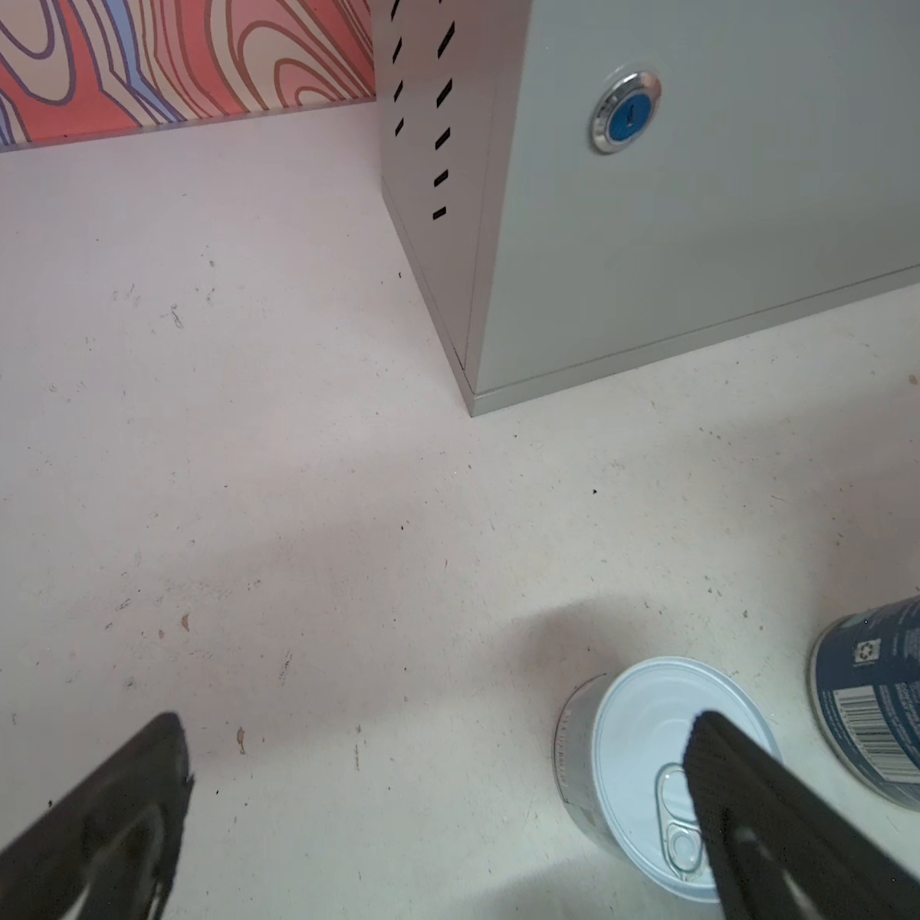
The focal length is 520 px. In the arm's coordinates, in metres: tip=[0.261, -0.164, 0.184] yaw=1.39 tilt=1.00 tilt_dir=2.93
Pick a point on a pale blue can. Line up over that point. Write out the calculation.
Pale blue can: at (637, 741)
Where the gripper would land: (413, 766)
Error right in the picture ≈ 0.084 m
Error up in the picture ≈ 0.006 m
Picture right, in the arm's axes = (cos(yaw), sin(yaw)) = (cos(1.39), sin(1.39)) = (0.180, 0.984)
Picture up, in the arm's axes = (-sin(yaw), cos(yaw)) = (-0.984, 0.180)
Move = error right · picture right + error up · picture up = 0.084 · (0.180, 0.984) + 0.006 · (-0.984, 0.180) = (0.009, 0.084) m
Target = tip + move = (0.261, -0.164) + (0.009, 0.084) = (0.270, -0.080) m
Length of the move = √(0.009² + 0.084²) = 0.084 m
Lined up already (within 0.02 m)? 0.084 ≥ 0.02, so no
